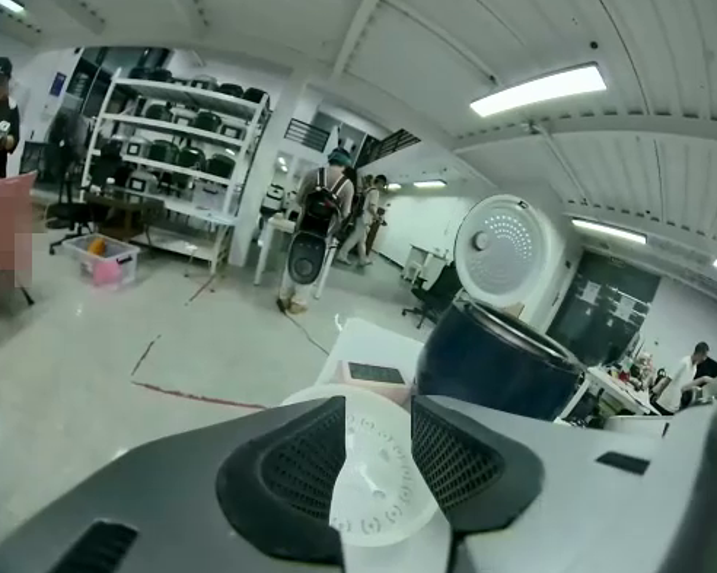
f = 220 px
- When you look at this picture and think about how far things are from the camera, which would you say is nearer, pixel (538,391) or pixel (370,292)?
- Pixel (538,391).
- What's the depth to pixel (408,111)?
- 2.61 m.
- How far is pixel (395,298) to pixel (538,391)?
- 3.53 m.
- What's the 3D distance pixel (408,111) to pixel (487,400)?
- 3.59 m.
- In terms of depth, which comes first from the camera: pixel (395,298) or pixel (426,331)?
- Pixel (426,331).
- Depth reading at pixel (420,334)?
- 2.70 m.
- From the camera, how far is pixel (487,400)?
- 0.26 m.
